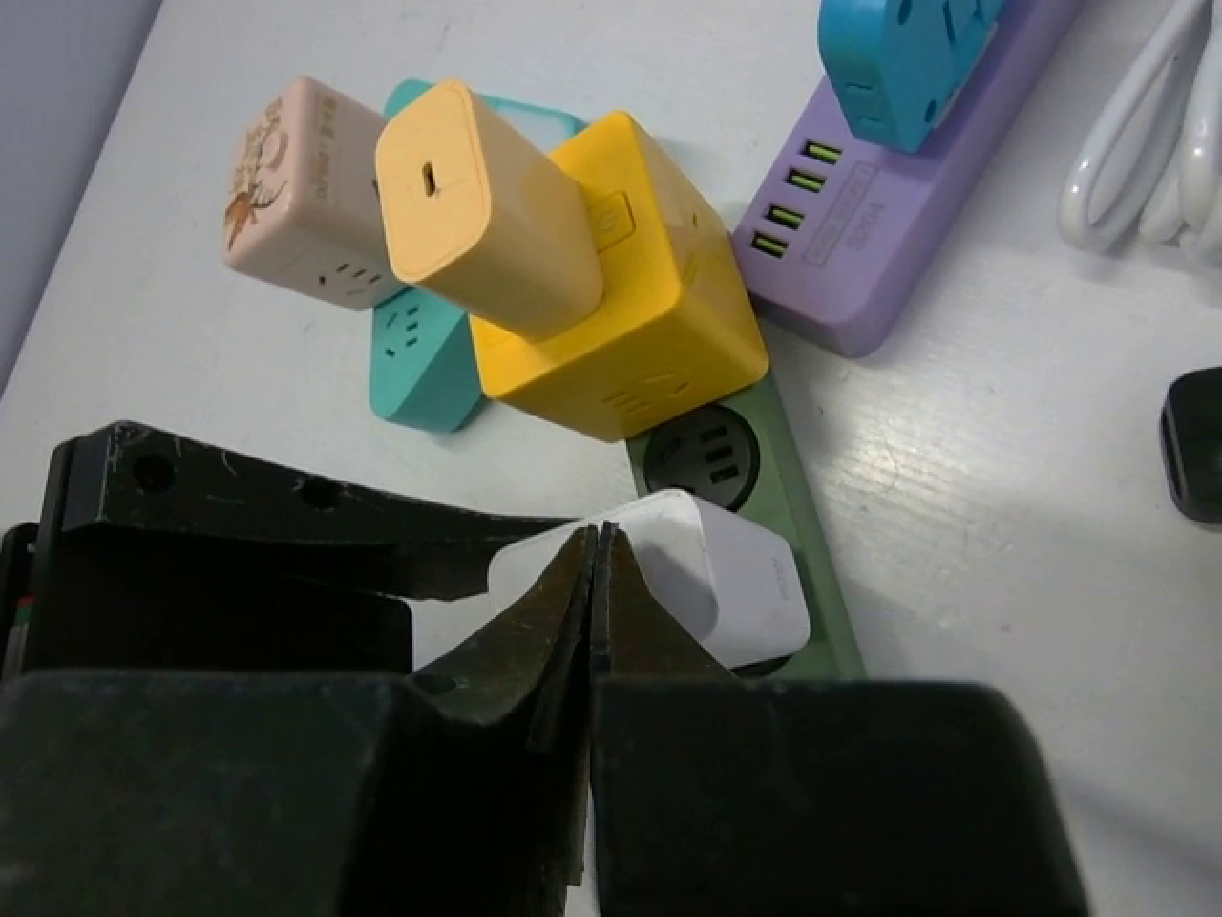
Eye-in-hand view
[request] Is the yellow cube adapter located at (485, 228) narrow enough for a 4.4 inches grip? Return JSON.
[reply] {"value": true}
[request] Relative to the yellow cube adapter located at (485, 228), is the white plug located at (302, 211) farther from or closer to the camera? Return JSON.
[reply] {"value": "farther"}
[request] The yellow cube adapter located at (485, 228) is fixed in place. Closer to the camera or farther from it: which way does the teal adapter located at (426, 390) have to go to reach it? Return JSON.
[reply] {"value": "closer"}
